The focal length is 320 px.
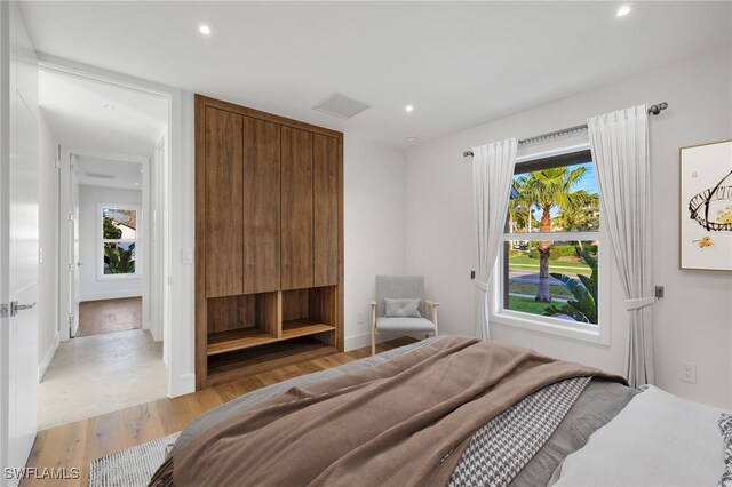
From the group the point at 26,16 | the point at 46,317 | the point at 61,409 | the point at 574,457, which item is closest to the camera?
the point at 574,457

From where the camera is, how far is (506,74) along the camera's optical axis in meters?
2.51

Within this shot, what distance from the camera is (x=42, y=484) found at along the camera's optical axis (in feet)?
5.74

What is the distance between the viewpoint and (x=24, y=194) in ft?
5.96

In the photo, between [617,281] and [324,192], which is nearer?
[617,281]

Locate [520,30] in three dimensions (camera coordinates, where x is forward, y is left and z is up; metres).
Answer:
(1.99, -0.95, 1.31)

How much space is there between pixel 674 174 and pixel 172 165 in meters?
3.89

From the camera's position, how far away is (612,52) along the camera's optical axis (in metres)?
2.21

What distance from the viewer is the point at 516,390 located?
4.58 ft

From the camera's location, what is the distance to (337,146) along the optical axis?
382 centimetres

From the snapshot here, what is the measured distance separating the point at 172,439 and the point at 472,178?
349cm

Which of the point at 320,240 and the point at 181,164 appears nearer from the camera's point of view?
the point at 181,164

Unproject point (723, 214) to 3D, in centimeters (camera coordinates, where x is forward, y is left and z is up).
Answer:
(212, -234, 19)

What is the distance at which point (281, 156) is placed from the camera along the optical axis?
335cm

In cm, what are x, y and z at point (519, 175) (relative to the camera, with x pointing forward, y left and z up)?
(342, -163, 72)

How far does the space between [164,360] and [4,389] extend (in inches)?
81.1

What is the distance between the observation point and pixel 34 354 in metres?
2.06

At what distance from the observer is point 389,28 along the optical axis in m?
1.98

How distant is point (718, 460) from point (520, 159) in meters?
2.78

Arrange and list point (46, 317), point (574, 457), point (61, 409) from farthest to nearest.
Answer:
point (46, 317) → point (61, 409) → point (574, 457)

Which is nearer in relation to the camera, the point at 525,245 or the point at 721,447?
the point at 721,447

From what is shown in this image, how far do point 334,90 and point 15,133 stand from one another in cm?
205

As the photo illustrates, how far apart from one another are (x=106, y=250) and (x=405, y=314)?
23.5ft
